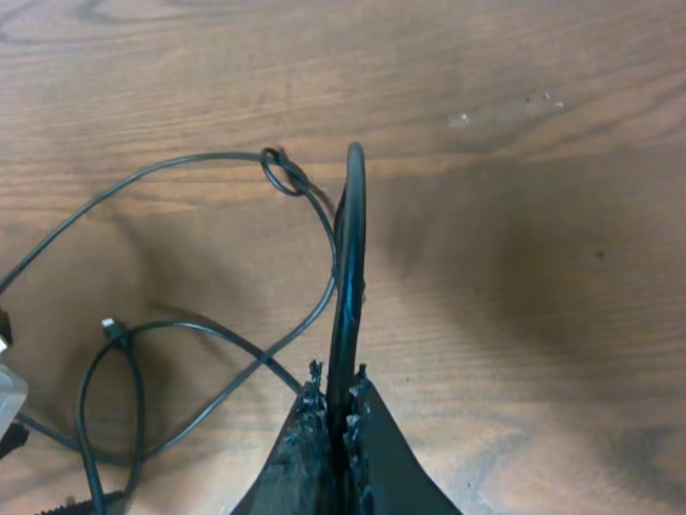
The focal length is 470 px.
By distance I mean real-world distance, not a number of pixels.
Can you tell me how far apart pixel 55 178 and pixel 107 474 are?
0.842 ft

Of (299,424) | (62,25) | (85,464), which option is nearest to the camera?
(299,424)

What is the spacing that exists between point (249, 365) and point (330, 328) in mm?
62

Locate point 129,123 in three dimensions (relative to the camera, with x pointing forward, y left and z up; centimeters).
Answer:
(40.9, 19.3, 12.1)

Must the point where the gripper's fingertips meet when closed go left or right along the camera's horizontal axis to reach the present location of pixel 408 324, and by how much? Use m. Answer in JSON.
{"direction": "right", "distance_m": 0.047}

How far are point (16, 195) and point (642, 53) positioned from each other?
530 mm

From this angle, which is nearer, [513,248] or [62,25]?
[513,248]

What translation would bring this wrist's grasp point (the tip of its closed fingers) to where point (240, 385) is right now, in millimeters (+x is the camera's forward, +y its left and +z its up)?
(222, 67, -54)

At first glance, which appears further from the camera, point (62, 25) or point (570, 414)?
point (62, 25)

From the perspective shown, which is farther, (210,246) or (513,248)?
(210,246)

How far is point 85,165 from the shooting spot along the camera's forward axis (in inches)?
15.81

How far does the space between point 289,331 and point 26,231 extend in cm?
25.6

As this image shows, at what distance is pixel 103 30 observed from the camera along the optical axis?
45.6 centimetres

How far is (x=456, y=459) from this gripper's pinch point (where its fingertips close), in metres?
0.220

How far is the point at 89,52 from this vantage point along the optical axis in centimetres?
44.9

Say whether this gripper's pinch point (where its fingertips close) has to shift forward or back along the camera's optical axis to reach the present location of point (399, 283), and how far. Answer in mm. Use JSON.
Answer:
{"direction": "forward", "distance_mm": 229}

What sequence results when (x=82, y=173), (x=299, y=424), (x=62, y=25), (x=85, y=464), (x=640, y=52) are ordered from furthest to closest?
1. (x=62, y=25)
2. (x=82, y=173)
3. (x=640, y=52)
4. (x=85, y=464)
5. (x=299, y=424)

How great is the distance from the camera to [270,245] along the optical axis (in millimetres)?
348

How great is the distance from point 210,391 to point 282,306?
76mm

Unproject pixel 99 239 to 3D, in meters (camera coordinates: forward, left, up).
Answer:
(0.373, 0.201, 0.015)

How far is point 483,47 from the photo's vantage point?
37.6cm

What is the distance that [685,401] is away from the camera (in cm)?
27.6

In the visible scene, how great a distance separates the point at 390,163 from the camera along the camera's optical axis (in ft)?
1.163

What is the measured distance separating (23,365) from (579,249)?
41.5 cm

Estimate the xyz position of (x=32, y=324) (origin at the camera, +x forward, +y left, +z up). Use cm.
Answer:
(35.7, 24.8, -5.3)

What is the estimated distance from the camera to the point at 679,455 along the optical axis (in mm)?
267

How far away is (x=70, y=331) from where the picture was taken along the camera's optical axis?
1.149ft
